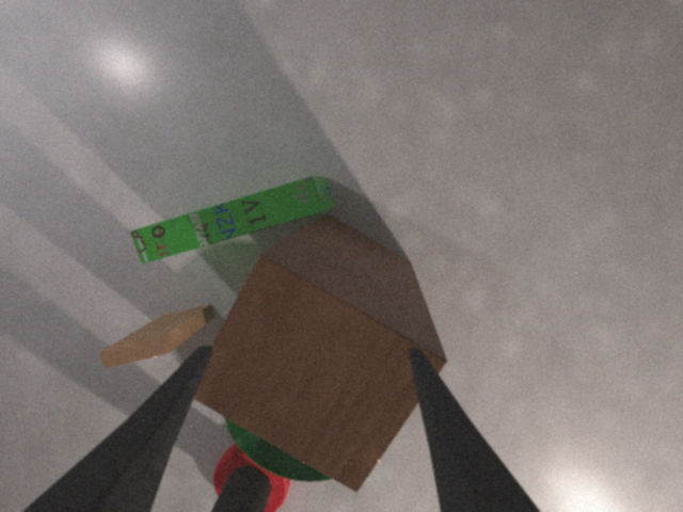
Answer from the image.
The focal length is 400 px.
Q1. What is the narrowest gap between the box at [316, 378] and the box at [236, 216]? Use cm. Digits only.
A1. 0.5

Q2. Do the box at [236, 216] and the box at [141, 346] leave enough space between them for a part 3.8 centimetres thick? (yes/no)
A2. yes

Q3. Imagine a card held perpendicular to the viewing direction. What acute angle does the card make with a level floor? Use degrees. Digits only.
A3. 12

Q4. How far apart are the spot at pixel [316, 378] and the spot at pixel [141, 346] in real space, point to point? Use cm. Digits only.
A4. 23.4

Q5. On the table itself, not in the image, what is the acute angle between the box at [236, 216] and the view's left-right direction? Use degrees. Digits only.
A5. 16

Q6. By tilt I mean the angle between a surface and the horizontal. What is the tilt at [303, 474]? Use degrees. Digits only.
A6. 81

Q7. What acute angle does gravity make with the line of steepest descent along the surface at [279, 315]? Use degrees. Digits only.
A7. 90

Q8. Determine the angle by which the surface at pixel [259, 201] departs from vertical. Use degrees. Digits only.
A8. 90

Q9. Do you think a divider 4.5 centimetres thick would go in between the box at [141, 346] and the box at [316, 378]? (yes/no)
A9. yes

